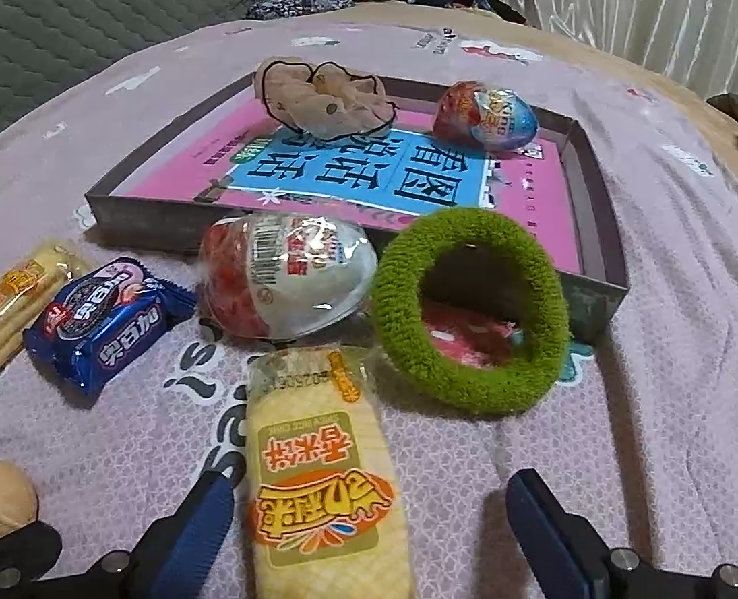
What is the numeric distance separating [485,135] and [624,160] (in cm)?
15.7

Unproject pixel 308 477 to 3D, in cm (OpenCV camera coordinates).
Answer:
(-1.6, 4.5, 9.8)

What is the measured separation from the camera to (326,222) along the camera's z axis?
159 mm

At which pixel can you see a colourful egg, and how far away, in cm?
[487, 109], 27.1 cm

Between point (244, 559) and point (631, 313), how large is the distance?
20.5cm

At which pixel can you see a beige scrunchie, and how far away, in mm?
(322,99), 276 mm

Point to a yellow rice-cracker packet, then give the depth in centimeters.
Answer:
(325, 500), 9.3 centimeters

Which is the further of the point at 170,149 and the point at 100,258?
the point at 170,149

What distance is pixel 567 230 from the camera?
0.23 meters

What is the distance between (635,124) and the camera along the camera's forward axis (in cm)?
41.0

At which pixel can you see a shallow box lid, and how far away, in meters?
[140, 210], 0.206 meters

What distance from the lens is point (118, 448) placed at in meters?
0.13

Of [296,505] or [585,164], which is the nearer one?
[296,505]

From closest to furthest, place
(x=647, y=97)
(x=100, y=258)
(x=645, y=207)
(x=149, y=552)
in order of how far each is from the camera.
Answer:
(x=149, y=552) < (x=100, y=258) < (x=645, y=207) < (x=647, y=97)

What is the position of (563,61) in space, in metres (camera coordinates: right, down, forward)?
(0.365, -0.477, 0.643)

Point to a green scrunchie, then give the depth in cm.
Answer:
(470,314), 18.7 cm

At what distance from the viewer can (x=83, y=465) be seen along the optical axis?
0.12 metres

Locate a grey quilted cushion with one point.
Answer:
(5, 8)

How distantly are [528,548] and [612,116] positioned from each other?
1.629ft

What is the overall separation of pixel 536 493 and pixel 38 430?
0.622 feet

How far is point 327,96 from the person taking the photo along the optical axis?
28.0 cm

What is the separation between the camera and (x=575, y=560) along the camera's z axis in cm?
6.4

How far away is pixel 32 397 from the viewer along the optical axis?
5.50 inches
